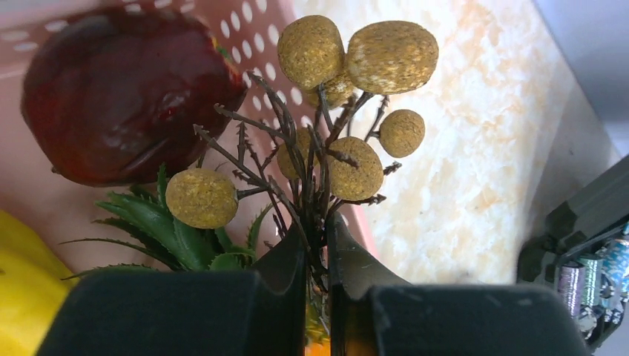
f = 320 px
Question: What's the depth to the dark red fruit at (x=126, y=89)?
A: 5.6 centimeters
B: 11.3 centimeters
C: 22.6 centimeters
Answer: B

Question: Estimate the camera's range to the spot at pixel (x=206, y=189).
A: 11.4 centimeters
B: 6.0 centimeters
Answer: A

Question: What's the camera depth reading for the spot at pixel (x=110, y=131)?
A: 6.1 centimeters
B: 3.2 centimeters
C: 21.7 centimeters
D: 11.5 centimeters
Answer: D

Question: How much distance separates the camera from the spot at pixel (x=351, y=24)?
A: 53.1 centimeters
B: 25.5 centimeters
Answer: B

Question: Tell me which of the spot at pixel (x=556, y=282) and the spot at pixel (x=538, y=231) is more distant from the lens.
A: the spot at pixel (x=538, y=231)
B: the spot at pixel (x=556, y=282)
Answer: A

